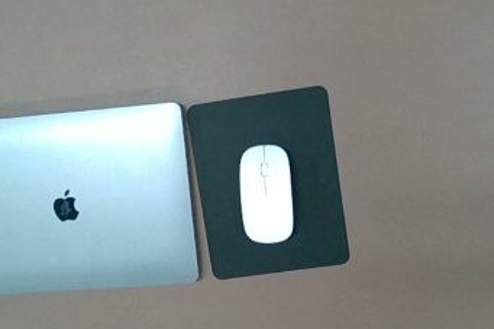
Q: How wide is the white mouse at (x=267, y=203), so I know how far to open the claw? (Unit: cm)
A: About 5.7 cm.
Q: Actual length of the white mouse at (x=267, y=203), please. (Unit: cm)
A: I make the white mouse at (x=267, y=203) about 11.1 cm.
Q: Please compute the straight-line distance between the laptop at (x=64, y=202) and the white mouse at (x=267, y=203). (Unit: cm)
A: roughly 24.2 cm
Q: the depth at the laptop at (x=64, y=202)? (Unit: cm)
A: That's 66.2 cm.
